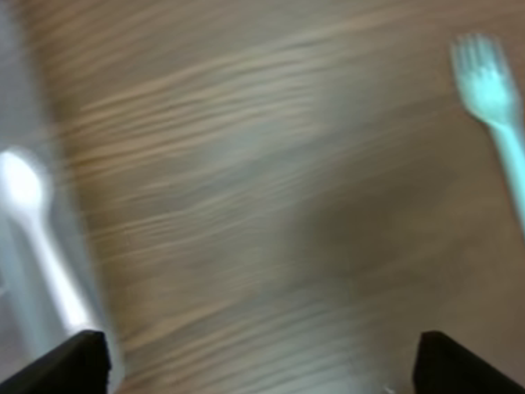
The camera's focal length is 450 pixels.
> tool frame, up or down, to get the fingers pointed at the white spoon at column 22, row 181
Down
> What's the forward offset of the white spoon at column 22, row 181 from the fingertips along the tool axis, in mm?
Roughly 228mm
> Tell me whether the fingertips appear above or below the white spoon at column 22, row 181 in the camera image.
Below
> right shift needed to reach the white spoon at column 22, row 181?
Nope
